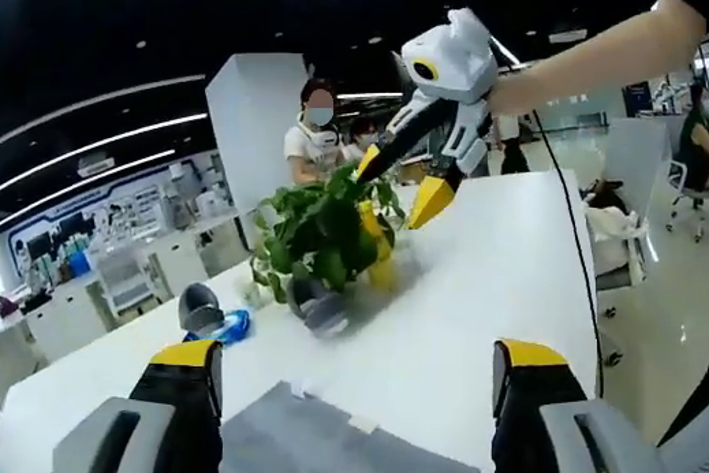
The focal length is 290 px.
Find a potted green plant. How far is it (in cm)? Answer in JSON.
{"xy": [318, 241], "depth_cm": 57.4}
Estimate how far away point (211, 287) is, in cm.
92.0
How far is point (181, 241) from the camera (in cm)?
227.3
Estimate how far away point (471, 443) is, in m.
0.232
